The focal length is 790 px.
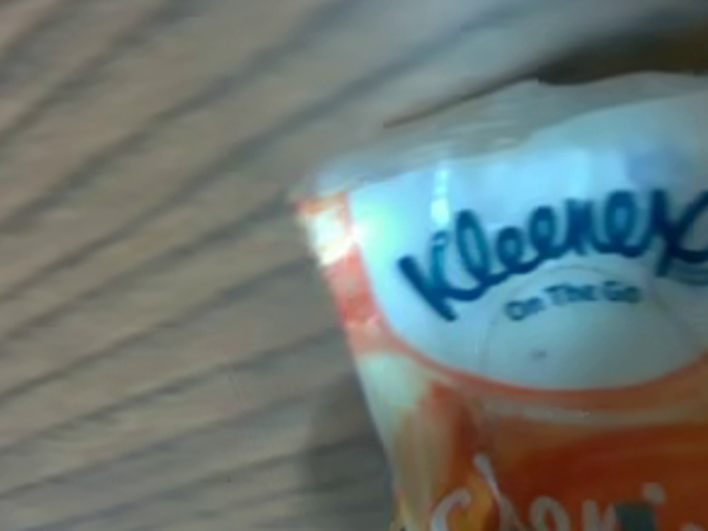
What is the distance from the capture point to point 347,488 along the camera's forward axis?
119 millimetres

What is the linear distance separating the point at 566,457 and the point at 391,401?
20 millimetres

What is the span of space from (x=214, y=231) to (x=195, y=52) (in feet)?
0.08

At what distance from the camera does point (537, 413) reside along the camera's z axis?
3.16 inches

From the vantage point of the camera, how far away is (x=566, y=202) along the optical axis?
7.5cm

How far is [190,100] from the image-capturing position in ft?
0.36

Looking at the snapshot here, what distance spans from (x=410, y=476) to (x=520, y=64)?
50mm

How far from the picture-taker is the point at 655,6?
0.09m

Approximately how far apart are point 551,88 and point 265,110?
0.127 feet

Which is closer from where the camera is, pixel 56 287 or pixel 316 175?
pixel 316 175

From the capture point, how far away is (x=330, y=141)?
10.4cm

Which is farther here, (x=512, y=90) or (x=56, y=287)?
(x=56, y=287)

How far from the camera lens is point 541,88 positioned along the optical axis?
0.09 meters

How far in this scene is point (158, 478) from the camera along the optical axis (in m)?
0.13

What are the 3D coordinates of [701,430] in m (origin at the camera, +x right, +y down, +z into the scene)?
(0.034, 0.016, 0.074)

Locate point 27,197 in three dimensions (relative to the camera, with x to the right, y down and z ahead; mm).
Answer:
(-51, -11, 126)

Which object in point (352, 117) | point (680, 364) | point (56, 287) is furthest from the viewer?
point (56, 287)

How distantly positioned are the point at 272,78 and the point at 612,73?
43mm

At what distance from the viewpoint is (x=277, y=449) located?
0.398ft

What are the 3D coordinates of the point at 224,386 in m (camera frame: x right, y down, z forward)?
(-0.020, 0.019, 0.122)

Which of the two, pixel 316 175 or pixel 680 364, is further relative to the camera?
pixel 316 175

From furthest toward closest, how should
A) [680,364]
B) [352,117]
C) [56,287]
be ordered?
[56,287] > [352,117] > [680,364]

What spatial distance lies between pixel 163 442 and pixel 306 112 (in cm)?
6.1
